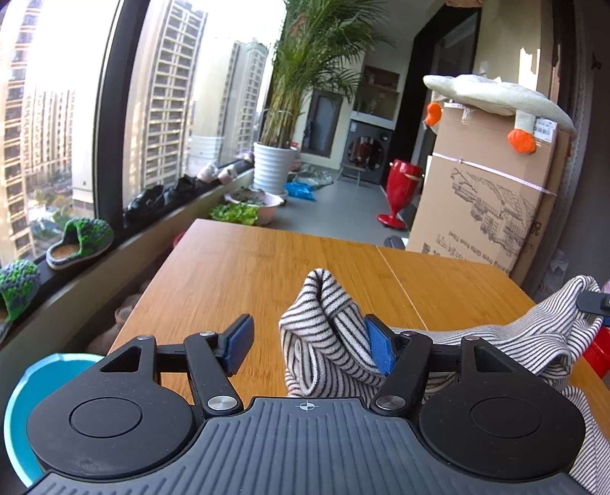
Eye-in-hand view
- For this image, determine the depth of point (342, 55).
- It's roughly 175 centimeters from the lens.
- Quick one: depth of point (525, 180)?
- 61 centimeters or so.
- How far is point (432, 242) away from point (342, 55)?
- Looks like 164 centimeters.
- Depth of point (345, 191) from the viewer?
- About 303 centimeters.
